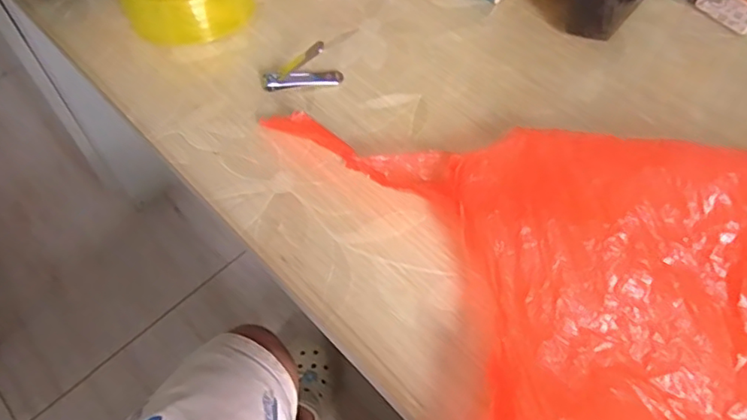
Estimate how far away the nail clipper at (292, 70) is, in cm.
41.6
